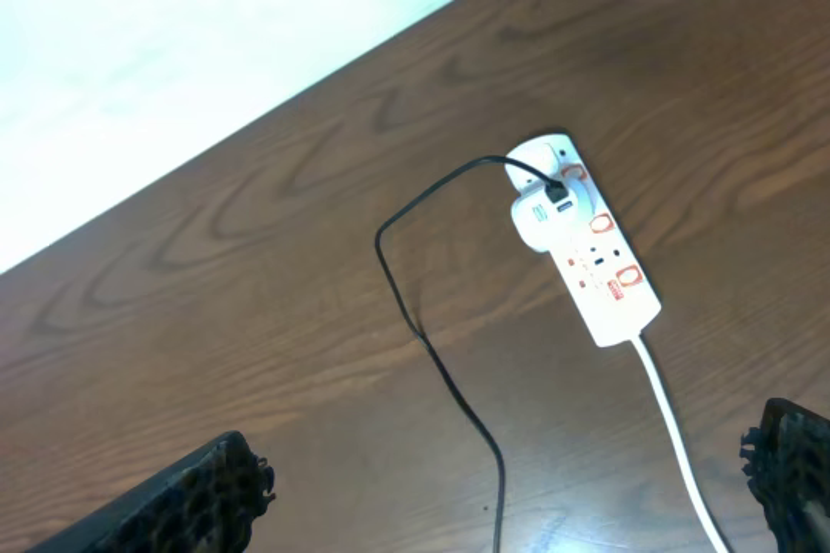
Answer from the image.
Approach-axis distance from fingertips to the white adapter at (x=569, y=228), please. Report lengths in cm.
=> 33.7
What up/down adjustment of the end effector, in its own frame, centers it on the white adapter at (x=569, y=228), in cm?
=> down 7.2
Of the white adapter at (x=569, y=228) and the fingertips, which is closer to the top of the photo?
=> the white adapter at (x=569, y=228)
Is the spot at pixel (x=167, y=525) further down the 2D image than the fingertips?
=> yes
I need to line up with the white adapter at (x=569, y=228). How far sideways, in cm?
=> right 6.8
